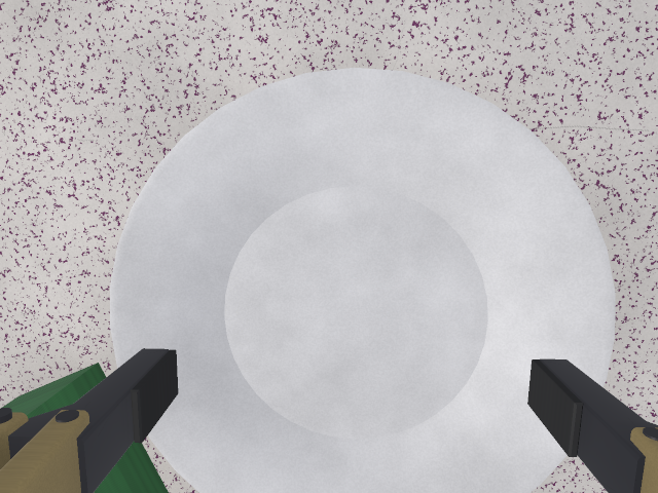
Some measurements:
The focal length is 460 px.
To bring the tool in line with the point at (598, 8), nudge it right.
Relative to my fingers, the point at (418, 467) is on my right.
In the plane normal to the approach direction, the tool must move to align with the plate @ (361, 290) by 0.5 cm to the right and 1.4 cm up.
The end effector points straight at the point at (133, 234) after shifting 8.4 cm to the left and 3.9 cm up.
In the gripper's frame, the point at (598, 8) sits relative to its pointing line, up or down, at 12.3 cm up.
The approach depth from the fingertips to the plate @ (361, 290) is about 5.1 cm.
